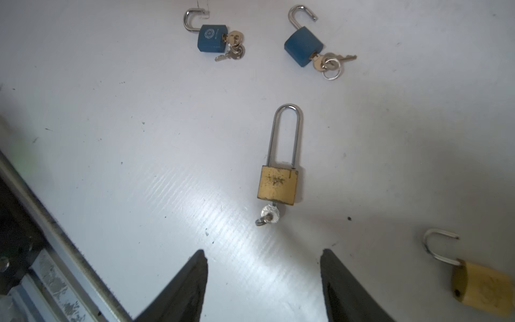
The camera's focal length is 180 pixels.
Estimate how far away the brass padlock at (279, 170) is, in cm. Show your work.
Physical size ≈ 9.7 cm
Opposite edges: (272, 223), (288, 104)
Size in pixels = √((288 - 272)² + (223 - 104)²) = 120 px
Depth = focal length × physical size / size in pixels = 180 × 9.7 / 120 = 14.5 cm
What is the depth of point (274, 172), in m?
0.145
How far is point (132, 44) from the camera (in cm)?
20.3
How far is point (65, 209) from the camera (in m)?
0.193
